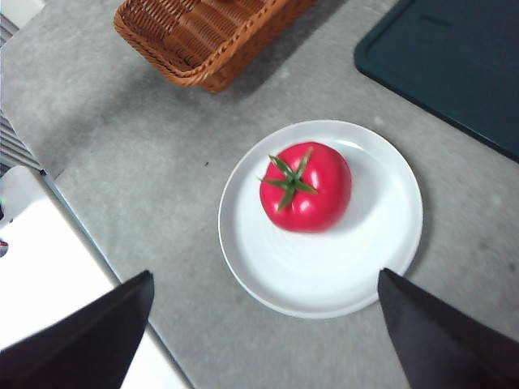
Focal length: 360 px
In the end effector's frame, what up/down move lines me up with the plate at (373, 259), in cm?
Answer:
down by 9.5
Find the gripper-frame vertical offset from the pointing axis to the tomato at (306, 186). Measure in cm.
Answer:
down by 2.7
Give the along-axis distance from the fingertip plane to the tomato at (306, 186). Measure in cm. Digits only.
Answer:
16.7
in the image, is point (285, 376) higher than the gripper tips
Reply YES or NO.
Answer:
NO
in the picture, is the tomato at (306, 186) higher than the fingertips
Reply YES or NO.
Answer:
YES
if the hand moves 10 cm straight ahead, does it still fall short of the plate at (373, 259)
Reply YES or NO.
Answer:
YES
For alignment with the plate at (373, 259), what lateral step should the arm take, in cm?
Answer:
right by 9.2
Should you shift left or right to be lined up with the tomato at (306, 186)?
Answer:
right
